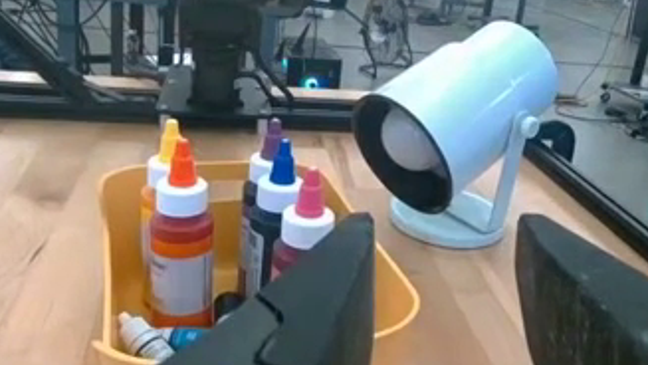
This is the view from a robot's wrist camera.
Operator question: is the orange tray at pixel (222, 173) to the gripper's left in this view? yes
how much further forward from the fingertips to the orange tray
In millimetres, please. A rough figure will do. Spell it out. three hundred ten millimetres
